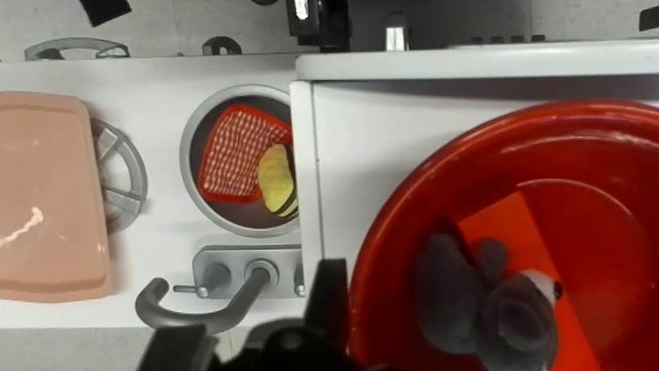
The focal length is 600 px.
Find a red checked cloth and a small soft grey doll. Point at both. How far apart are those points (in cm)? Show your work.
Red checked cloth: pixel (251, 130), depth ≈ 64.5 cm
Small soft grey doll: pixel (484, 311), depth ≈ 21.6 cm
Offset across the image ≈ 23.0 cm
Depth offset = 64.5 − 21.6 = 42.9 cm
Total distance = √(offset across the image² + depth offset²) = √(23.0² + 42.9²) = 48.7 cm
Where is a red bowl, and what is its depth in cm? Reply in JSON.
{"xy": [648, 194], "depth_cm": 23.3}
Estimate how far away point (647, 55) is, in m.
0.187
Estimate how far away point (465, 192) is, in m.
0.237
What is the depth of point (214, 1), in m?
1.009
